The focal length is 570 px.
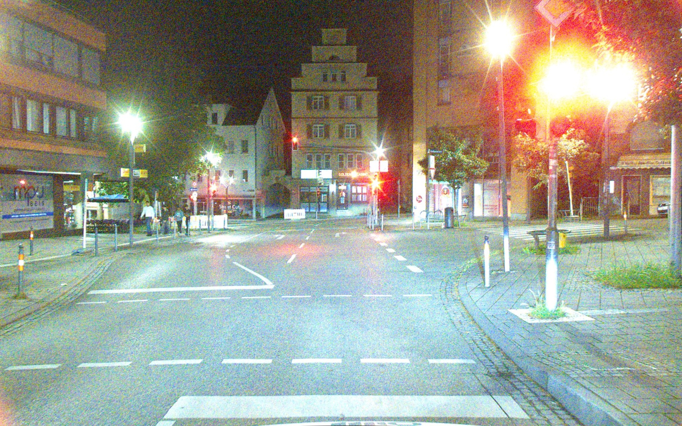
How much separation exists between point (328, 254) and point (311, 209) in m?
45.1

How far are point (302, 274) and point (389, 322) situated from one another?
19.5ft

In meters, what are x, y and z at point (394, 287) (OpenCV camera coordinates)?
(0.91, 1.41, 10.98)

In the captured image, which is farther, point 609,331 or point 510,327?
point 510,327

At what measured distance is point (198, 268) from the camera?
1503 centimetres

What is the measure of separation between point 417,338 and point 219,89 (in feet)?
211

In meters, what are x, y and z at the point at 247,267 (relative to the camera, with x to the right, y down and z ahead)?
(-2.64, 1.47, 15.26)

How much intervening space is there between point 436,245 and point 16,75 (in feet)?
61.4

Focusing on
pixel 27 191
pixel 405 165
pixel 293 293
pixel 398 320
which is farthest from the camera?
pixel 405 165

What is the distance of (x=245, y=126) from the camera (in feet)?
203

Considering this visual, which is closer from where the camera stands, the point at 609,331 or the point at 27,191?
the point at 609,331

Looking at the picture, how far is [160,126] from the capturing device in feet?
119

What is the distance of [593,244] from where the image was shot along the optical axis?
17.1m

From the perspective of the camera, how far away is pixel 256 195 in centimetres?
6208

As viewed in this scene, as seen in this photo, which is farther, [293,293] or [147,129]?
[147,129]

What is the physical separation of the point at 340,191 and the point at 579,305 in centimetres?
5652

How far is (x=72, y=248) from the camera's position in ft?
74.8

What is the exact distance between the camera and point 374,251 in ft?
63.9

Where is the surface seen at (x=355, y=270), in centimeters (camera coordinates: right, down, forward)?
(22, 140, 1393)

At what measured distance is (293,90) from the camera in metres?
63.2

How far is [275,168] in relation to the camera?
225ft

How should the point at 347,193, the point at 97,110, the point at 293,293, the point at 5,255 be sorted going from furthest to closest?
the point at 347,193 > the point at 97,110 > the point at 5,255 > the point at 293,293

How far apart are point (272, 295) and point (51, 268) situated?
341 inches
